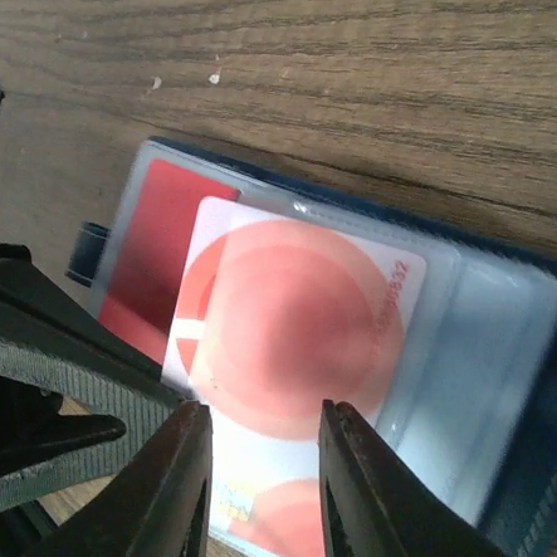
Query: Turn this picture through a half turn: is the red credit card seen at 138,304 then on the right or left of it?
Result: right
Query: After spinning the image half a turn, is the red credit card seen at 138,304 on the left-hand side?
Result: no
